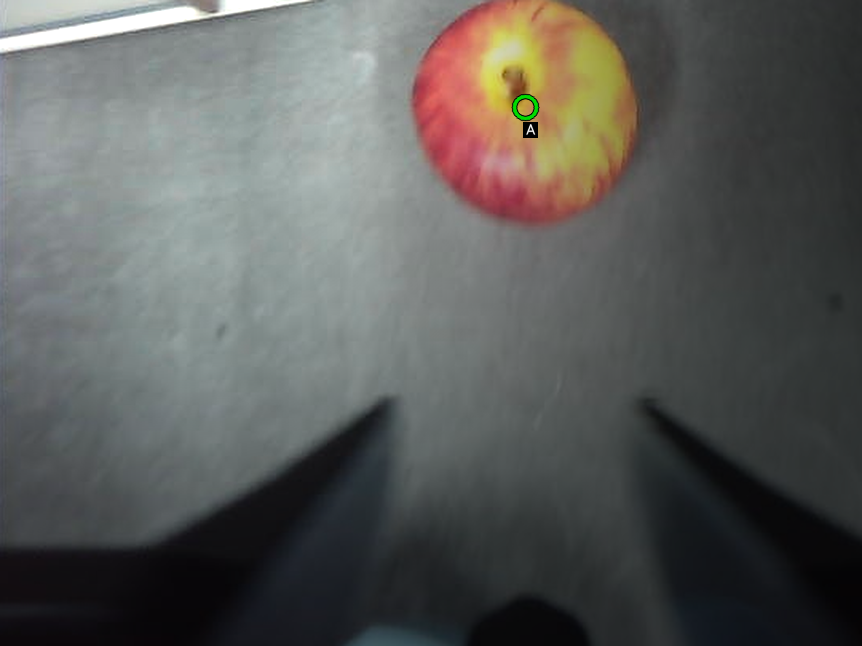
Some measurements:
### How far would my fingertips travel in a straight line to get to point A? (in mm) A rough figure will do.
121 millimeters

